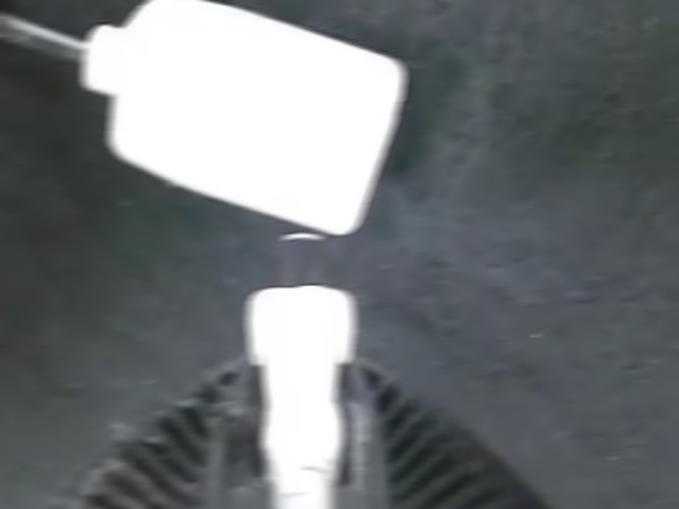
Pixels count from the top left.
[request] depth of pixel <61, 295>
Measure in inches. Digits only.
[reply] 7.8
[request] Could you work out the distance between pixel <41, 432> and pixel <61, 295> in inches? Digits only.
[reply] 2.0
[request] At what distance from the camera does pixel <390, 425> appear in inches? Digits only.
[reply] 4.5
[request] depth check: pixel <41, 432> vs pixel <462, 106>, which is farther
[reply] pixel <41, 432>
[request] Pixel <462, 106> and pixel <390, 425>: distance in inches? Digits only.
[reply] 2.8
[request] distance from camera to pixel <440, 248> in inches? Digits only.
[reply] 7.1
